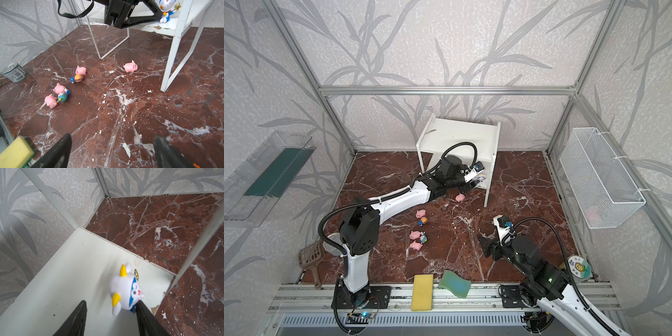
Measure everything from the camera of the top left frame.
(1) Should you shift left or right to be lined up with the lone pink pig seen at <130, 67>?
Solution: right
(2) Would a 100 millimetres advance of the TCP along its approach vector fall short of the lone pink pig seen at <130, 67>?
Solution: Yes.
